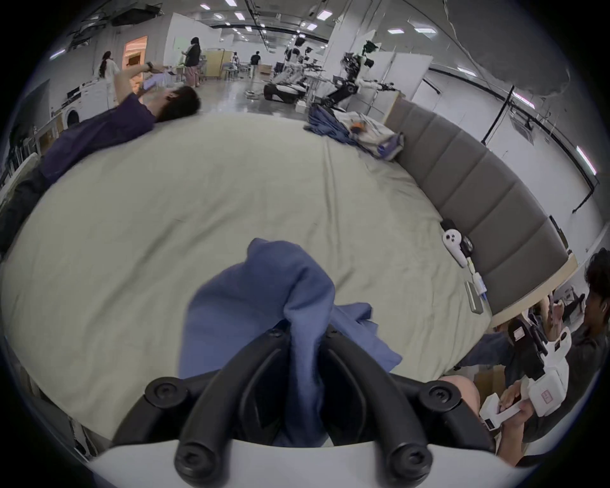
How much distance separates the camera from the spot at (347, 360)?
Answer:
6.6 cm
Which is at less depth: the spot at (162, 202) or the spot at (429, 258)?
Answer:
The spot at (162, 202)
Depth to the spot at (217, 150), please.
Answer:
42.4 cm
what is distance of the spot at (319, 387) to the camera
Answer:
7.7 cm
